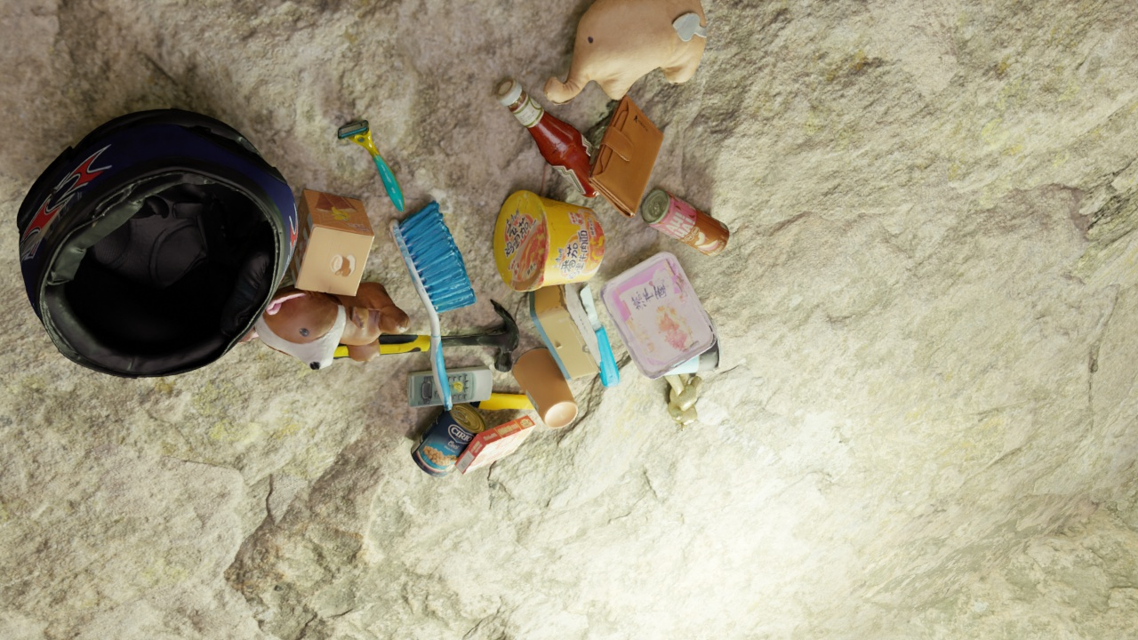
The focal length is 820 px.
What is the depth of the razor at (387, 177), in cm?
102.9
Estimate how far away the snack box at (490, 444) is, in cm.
134.9
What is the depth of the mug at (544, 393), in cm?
130.6
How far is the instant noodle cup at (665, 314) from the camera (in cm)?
129.5
